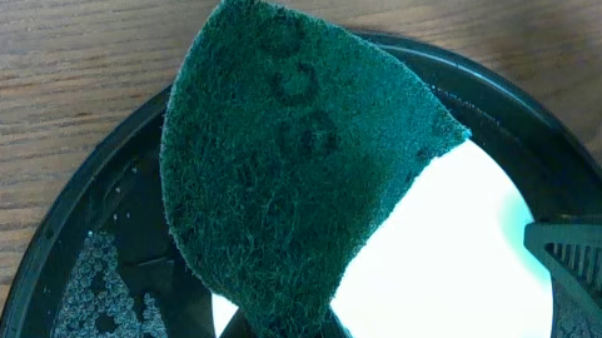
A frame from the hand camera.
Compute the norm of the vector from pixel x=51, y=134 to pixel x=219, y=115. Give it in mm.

174 millimeters

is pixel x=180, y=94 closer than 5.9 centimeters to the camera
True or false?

False

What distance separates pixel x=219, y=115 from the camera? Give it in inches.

3.0 inches

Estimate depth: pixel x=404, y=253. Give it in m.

0.232 meters

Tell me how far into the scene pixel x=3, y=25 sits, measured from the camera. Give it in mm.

211 millimeters

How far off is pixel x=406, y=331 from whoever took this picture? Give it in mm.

223 millimeters

